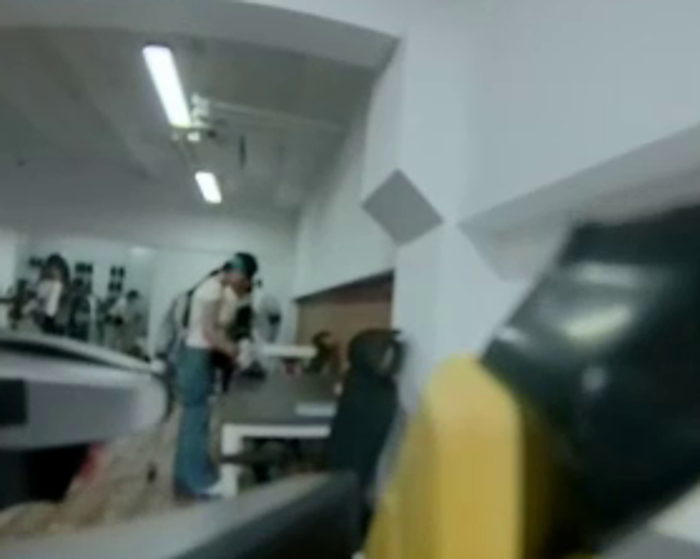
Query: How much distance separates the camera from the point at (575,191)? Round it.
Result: about 66 centimetres
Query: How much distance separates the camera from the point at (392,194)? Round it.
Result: about 113 centimetres
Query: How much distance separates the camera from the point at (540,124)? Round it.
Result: about 68 centimetres
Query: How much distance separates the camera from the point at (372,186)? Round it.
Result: about 121 centimetres
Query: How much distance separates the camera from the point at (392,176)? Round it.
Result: about 104 centimetres
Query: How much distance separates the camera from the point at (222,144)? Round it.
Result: about 387 centimetres
